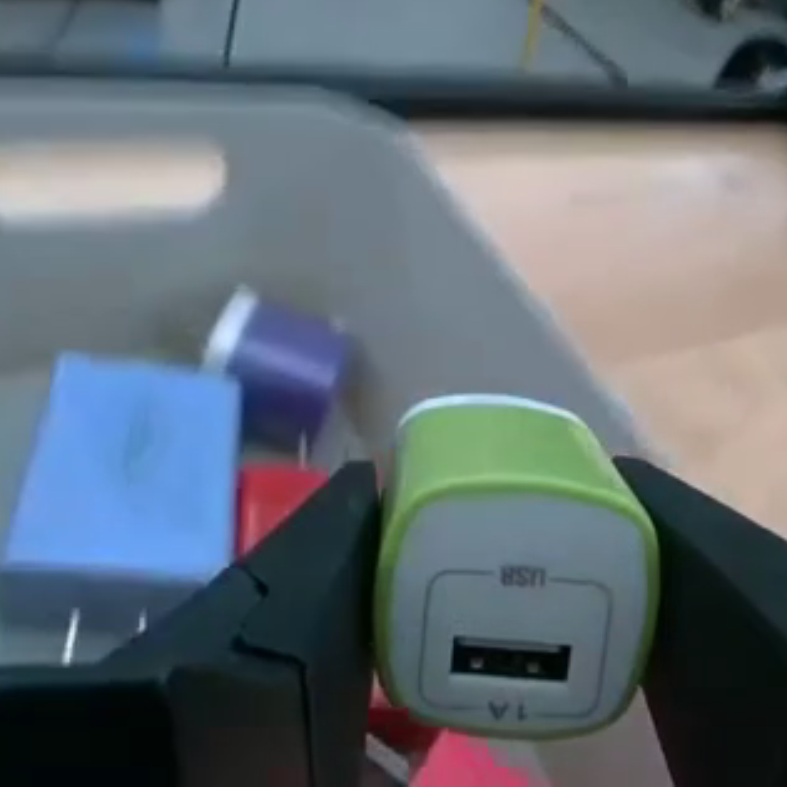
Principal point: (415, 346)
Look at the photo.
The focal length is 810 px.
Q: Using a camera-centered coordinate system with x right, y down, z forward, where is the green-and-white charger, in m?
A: (0.010, 0.022, 0.080)
